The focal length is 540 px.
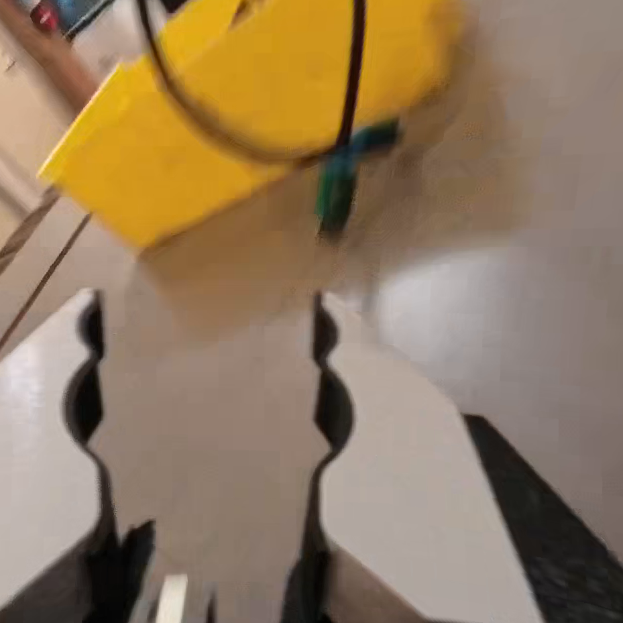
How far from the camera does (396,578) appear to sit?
67mm

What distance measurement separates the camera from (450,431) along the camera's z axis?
0.306 ft

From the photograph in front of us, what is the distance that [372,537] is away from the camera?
72mm

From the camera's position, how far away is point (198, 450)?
0.816 feet

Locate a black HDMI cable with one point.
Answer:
(360,8)

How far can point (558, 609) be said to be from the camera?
0.068 metres

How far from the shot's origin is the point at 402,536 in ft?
0.240

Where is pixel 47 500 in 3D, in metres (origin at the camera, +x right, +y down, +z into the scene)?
(-0.037, 0.027, 0.068)

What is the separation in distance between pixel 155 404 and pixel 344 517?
0.239 m

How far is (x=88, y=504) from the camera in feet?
0.225

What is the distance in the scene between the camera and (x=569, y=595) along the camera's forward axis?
0.069 m

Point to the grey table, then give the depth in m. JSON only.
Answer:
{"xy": [610, 192], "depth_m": 0.238}

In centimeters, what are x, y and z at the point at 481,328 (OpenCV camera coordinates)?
(6.0, 0.9, 22.1)

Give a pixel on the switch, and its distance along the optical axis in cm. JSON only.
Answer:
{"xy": [168, 617], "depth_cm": 16.5}

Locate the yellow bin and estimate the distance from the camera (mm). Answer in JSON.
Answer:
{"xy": [262, 66], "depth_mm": 341}

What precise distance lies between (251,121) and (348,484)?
328 millimetres
